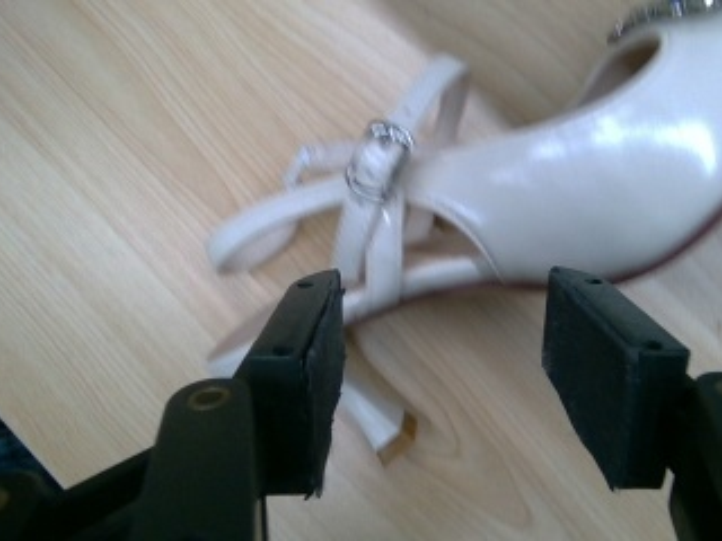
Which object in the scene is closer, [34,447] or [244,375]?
[244,375]

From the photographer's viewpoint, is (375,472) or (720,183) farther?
(375,472)

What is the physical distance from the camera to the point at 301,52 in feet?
0.656

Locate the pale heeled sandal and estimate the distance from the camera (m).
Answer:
(560,190), 0.116 m

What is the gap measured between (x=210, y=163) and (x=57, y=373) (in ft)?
0.334

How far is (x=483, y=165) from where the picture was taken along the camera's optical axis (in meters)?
0.121

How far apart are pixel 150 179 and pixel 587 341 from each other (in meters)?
0.180

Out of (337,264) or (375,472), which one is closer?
(337,264)

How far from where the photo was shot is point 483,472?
0.178 m

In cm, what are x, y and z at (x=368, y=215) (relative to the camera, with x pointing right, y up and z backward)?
(0.2, 1.4, -12.5)

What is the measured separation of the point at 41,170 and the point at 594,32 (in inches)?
8.99

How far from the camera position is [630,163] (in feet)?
0.367

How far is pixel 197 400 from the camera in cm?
6.9

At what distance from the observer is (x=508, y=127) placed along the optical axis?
186 mm

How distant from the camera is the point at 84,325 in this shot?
203 millimetres

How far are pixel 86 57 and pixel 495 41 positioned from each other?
0.547 feet

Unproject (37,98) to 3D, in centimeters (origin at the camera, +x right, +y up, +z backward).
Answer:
(-13.2, 7.1, -21.3)

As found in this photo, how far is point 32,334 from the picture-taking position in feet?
0.673
